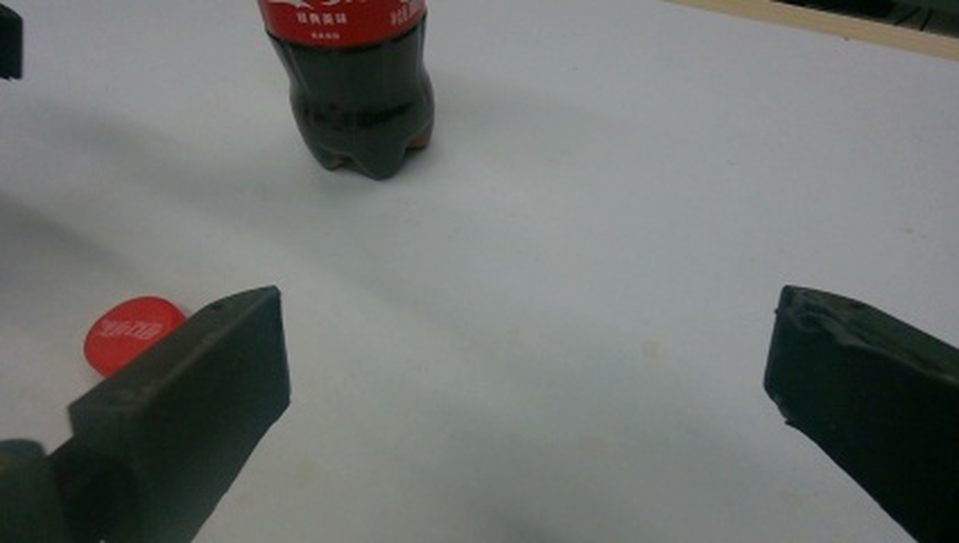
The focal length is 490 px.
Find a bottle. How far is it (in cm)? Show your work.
Position in the image: (360, 102)
Edges: (290, 90), (430, 90)
Apparent size = 430 - 290 = 140 px
True size: about 5.7 cm
Distance from the camera = focal length * true size / apparent size = 490 * 5.7 / 140 = 19.9 cm
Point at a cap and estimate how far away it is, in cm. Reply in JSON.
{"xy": [134, 331], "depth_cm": 16.1}
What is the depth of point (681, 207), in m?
0.215
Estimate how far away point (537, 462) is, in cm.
14.9
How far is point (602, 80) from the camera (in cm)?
27.7
